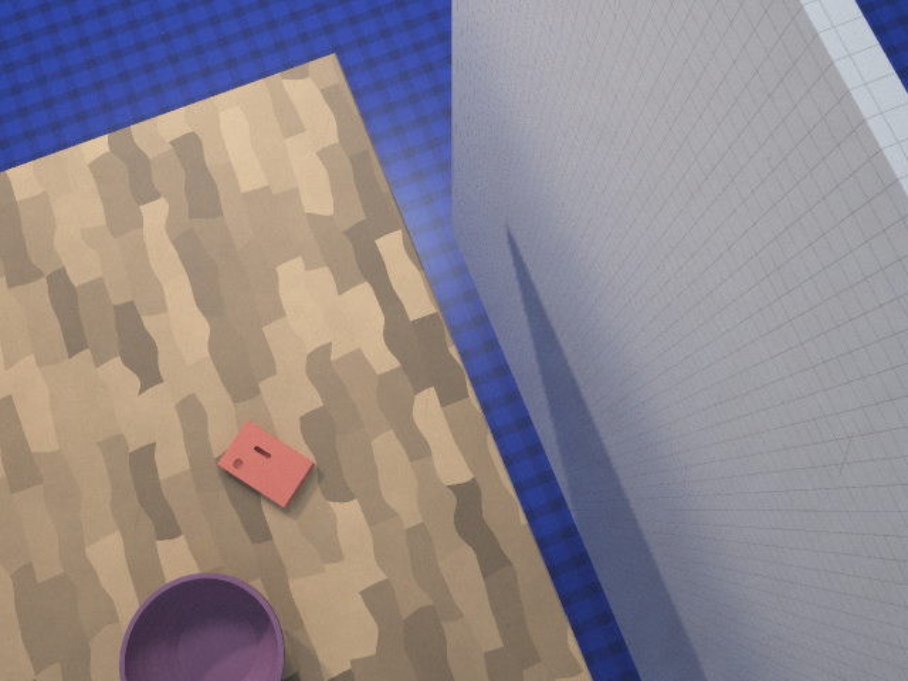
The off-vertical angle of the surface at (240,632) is 90°.
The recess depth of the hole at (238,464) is 0.4 centimetres.
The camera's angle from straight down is 12°.
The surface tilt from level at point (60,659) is 0°.
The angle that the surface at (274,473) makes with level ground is 0°.
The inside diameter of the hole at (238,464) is 1.0 centimetres.
